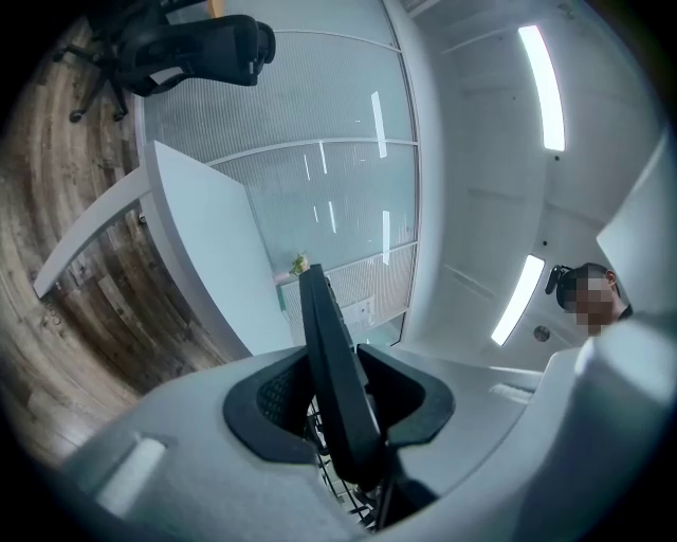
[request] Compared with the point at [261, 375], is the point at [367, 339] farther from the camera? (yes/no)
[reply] yes
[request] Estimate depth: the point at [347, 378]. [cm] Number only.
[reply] 6.1
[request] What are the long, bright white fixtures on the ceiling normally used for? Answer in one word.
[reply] Lighting
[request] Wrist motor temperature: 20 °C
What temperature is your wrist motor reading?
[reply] 20 °C
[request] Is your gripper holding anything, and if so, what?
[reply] A long black object
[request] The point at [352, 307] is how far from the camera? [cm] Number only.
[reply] 119.2
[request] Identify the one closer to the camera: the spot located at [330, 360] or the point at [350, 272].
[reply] spot located at [330, 360]
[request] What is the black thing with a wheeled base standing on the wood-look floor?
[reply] An office chair
